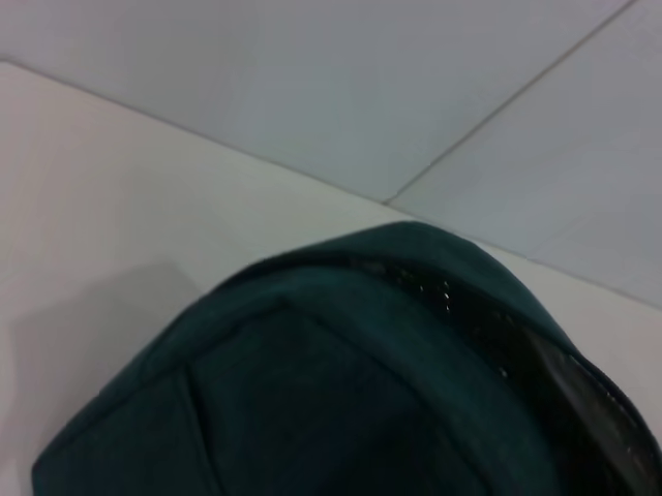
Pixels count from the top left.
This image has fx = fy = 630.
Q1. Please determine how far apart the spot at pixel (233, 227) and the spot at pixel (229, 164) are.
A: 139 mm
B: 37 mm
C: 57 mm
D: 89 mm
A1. C: 57 mm

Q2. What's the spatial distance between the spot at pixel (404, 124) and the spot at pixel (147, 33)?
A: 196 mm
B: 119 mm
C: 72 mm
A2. A: 196 mm

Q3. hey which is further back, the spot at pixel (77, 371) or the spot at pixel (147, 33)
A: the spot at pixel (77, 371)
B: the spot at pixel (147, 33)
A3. B: the spot at pixel (147, 33)

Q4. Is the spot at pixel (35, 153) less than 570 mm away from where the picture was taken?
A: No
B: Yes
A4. B: Yes

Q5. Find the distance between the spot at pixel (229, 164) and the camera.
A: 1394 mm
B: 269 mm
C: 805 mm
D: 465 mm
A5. D: 465 mm

